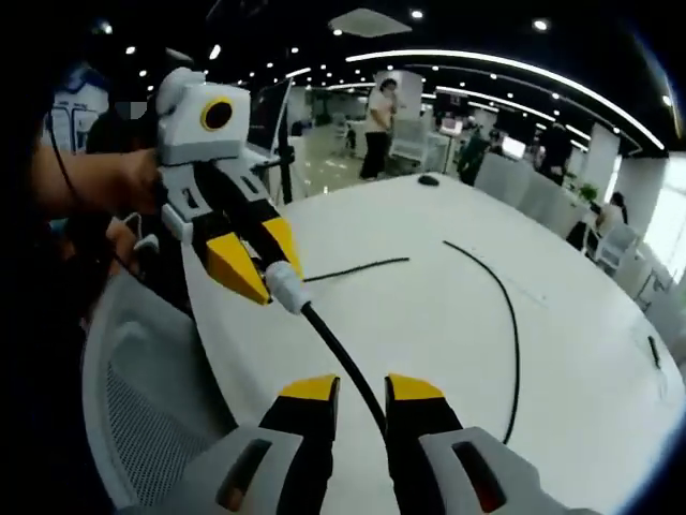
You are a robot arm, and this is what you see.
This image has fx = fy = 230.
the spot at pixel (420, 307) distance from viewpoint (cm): 38
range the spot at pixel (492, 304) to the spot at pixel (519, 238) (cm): 41
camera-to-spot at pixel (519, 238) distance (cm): 62
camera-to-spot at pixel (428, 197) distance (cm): 78
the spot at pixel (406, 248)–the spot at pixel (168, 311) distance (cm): 50
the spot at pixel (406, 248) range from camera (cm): 51
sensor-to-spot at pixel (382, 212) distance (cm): 65
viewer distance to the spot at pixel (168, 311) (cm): 27
